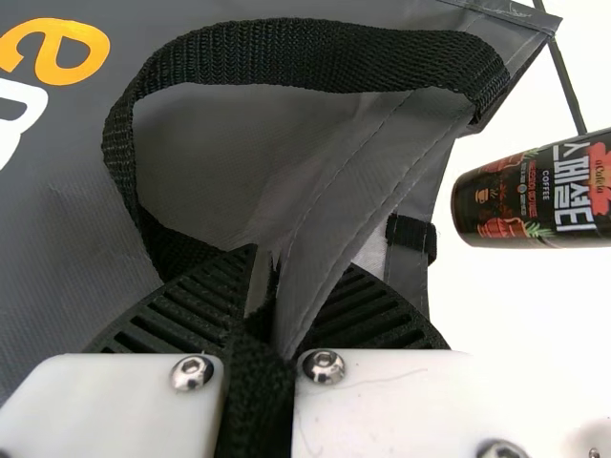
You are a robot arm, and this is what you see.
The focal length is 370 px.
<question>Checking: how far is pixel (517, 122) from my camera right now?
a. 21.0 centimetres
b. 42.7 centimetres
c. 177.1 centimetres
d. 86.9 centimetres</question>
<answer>b</answer>
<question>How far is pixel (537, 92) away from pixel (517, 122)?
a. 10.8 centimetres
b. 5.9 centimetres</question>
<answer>b</answer>
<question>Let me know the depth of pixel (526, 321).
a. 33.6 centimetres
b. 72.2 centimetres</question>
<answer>a</answer>
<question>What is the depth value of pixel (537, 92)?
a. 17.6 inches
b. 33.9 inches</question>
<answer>a</answer>
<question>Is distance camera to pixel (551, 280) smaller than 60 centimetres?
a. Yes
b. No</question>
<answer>a</answer>
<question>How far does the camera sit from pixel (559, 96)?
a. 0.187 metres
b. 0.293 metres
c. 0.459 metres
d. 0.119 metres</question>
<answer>c</answer>
